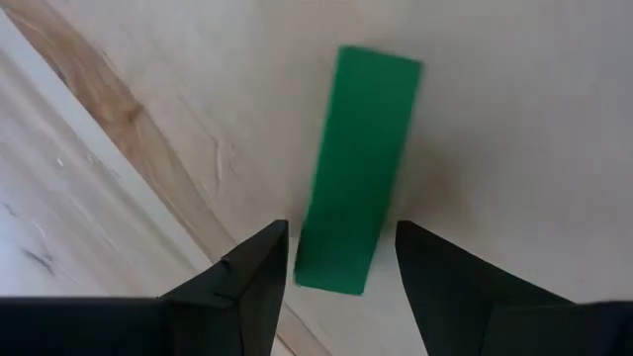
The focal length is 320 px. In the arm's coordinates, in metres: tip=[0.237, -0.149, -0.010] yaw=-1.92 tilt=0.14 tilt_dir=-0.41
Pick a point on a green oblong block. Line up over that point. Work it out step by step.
Green oblong block: at (358, 168)
Spot straight below the gripper: (348, 236)
Error right in the picture: about 0.002 m
Error up in the picture: about 0.024 m
Picture right, in the arm's axes = (cos(yaw), sin(yaw)) = (cos(-1.92), sin(-1.92)) = (-0.342, -0.940)
Picture up, in the arm's axes = (-sin(yaw), cos(yaw)) = (0.940, -0.342)
Move = error right * picture right + error up * picture up = 0.002 * (-0.342, -0.940) + 0.024 * (0.940, -0.342) = (0.022, -0.010) m
New position = tip + move = (0.237, -0.149) + (0.022, -0.010) = (0.259, -0.159) m
Length of the move = sqrt(0.022^2 + (-0.010)^2) = 0.024 m
Lined up before moving (within 0.02 m)? 0.024 >= 0.02, so no
